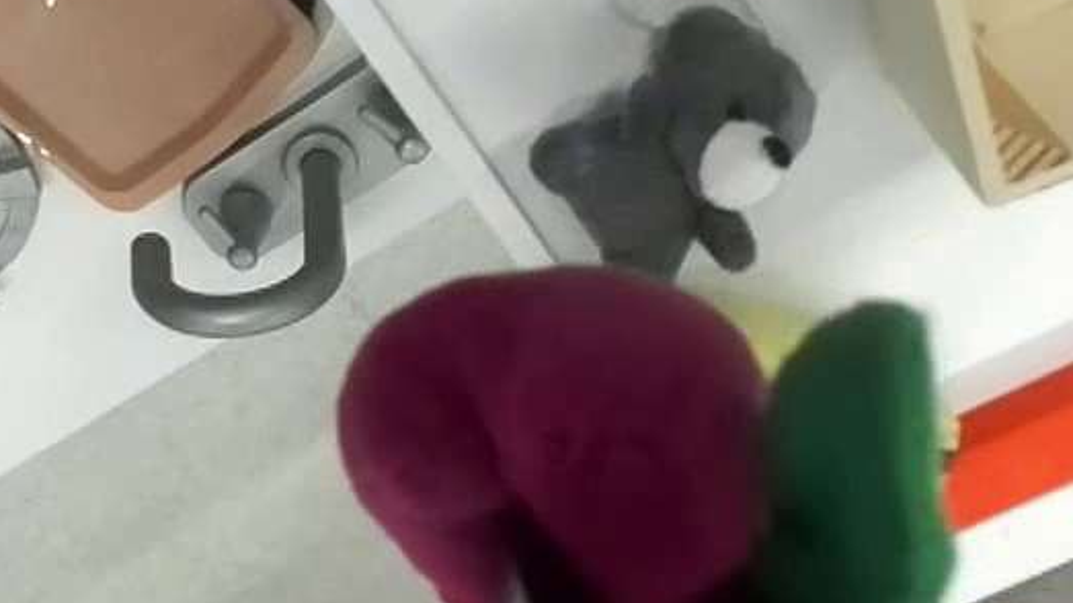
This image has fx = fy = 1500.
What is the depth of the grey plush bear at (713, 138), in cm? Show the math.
Physical size ≈ 5.9 cm
Endpoints: (595, 244), (797, 63)
Size in pixels = √((797 - 595)² + (244 - 63)²) = 271 px
Depth = focal length · physical size / size in pixels = 1500 · 5.9 / 271 = 32.7 cm
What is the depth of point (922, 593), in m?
0.135
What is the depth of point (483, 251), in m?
1.336
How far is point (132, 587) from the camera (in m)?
1.593
